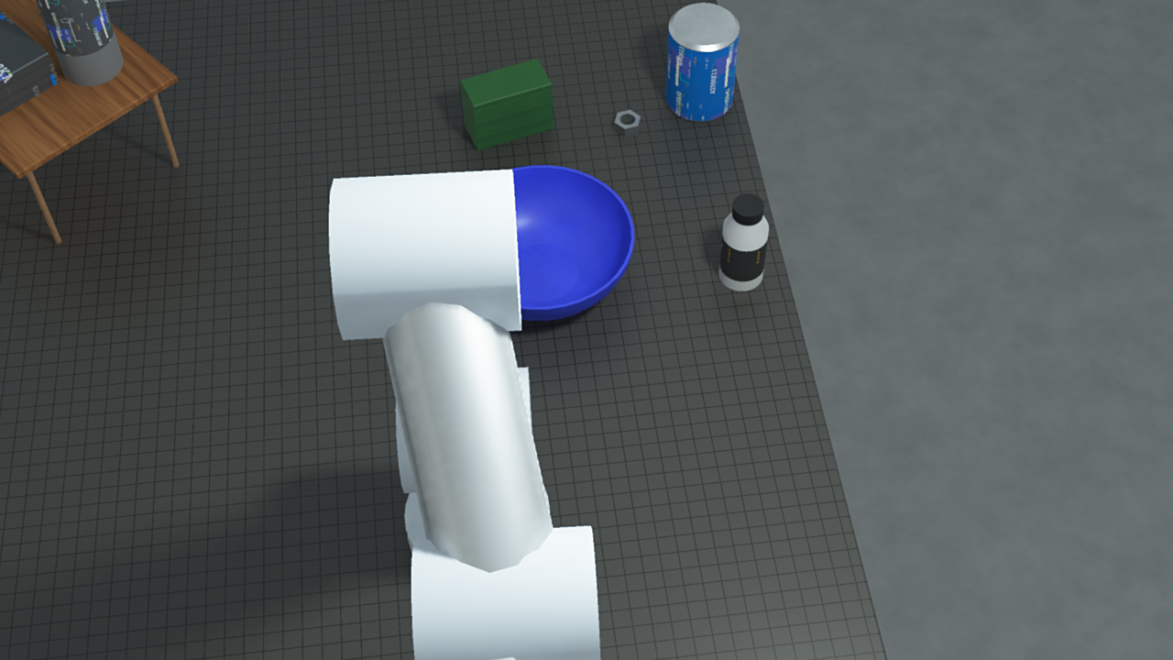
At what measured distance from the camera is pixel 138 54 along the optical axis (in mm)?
1572

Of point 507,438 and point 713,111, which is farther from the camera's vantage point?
point 713,111

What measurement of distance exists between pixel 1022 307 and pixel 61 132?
1.424 m

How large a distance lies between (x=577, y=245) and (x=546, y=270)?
0.146 feet

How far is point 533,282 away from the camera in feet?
5.103

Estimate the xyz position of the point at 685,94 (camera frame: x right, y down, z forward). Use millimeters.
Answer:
(106, -251, 1663)

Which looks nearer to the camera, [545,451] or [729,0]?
[545,451]

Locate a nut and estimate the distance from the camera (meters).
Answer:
(627, 118), 1.689 meters

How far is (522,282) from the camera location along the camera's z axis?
1.555 metres

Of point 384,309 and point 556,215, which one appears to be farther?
point 556,215

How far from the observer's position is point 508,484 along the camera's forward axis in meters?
0.894

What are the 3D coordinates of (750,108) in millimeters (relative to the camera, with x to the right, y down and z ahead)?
(272, -366, 2579)

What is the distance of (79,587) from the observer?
53.53 inches

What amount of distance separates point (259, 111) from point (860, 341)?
0.989 meters

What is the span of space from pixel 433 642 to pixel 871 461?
137.3 centimetres

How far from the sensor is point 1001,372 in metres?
2.252

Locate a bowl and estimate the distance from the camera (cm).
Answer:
[567, 240], 158.6 cm

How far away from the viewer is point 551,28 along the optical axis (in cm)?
178.5

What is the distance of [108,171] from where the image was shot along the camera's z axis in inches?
65.24
